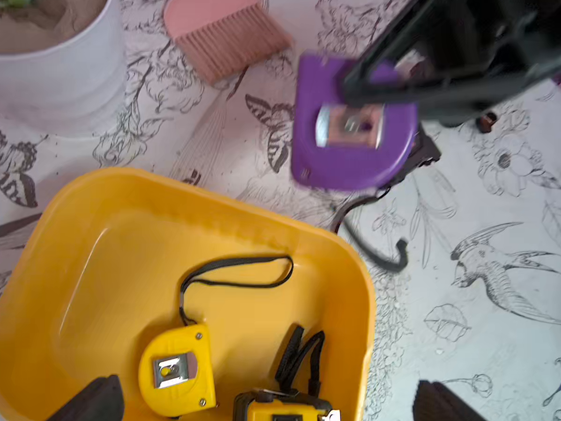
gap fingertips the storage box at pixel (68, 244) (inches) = 8
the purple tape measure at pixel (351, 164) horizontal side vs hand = right
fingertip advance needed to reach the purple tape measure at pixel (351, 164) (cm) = 10
